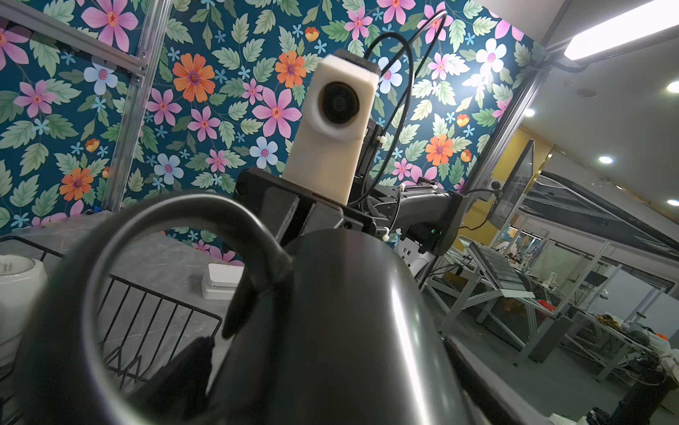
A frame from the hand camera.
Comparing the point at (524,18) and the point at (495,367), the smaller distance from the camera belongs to the point at (524,18).
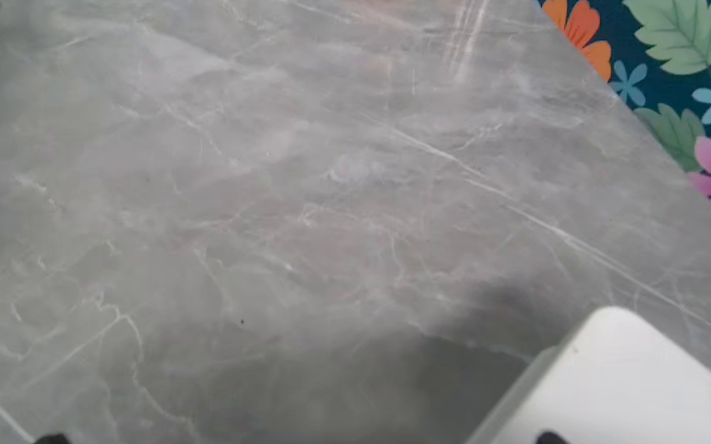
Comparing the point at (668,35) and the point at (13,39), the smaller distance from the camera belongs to the point at (13,39).
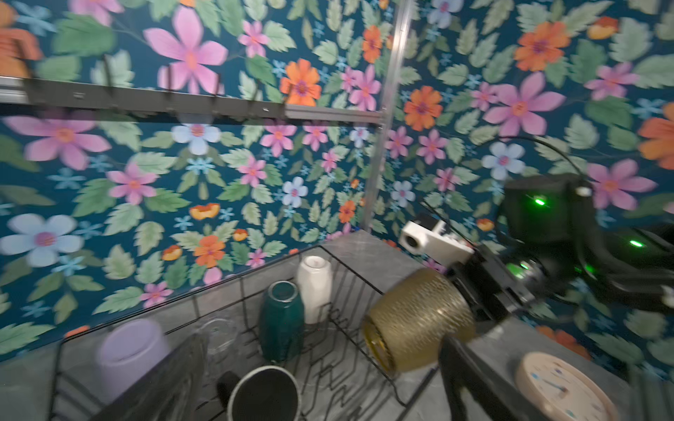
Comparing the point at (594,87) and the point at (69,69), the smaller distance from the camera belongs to the point at (69,69).
